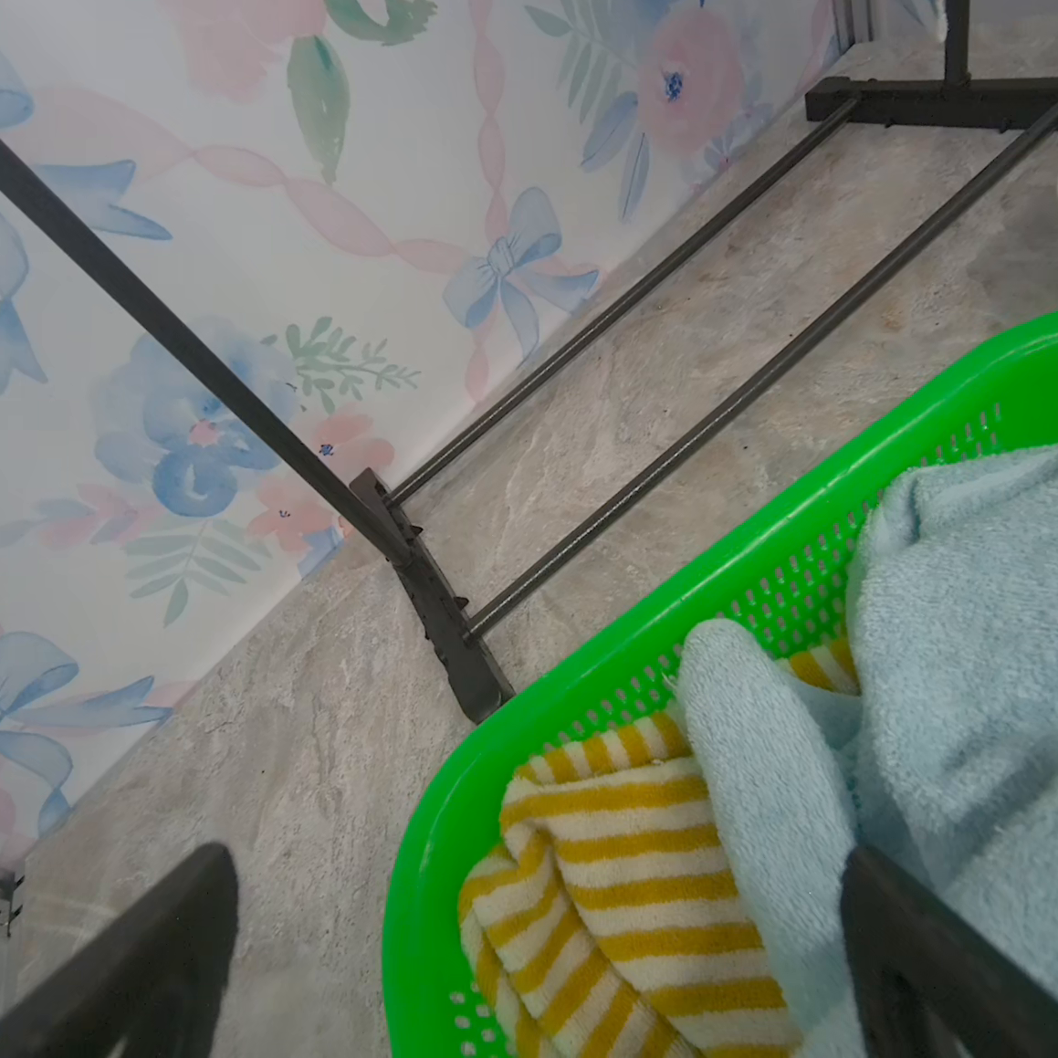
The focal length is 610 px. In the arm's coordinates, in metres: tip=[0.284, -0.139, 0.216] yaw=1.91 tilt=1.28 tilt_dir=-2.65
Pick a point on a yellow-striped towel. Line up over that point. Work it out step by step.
Yellow-striped towel: at (608, 934)
Where the gripper would land: (769, 1012)
Error right in the picture ≈ -0.048 m
Error up in the picture ≈ 0.022 m
Picture right, in the arm's axes = (cos(yaw), sin(yaw)) = (cos(1.91), sin(1.91)) = (-0.333, 0.943)
Picture up, in the arm's axes = (-sin(yaw), cos(yaw)) = (-0.943, -0.333)
Move = error right · picture right + error up · picture up = -0.048 · (-0.333, 0.943) + 0.022 · (-0.943, -0.333) = (-0.005, -0.053) m
Goal = tip + move = (0.284, -0.139) + (-0.005, -0.053) = (0.279, -0.192) m
Length of the move = √((-0.005)² + (-0.053)²) = 0.053 m
Lined up to begin with (within 0.02 m)? 0.053 ≥ 0.02, so no
